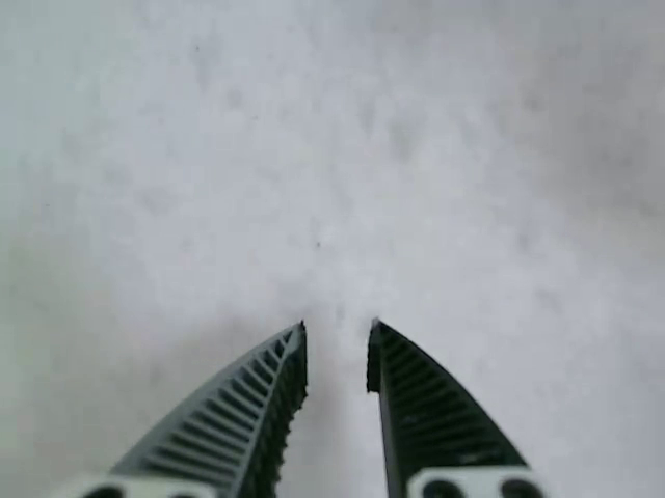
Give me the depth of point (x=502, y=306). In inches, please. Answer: approximately 5.9 in
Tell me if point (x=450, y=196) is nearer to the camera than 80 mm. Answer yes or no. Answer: no
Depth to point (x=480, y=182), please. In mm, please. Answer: approximately 159 mm
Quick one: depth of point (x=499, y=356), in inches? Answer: approximately 5.7 in
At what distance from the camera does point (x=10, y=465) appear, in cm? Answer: approximately 14.9 cm
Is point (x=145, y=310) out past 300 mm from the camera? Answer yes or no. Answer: no
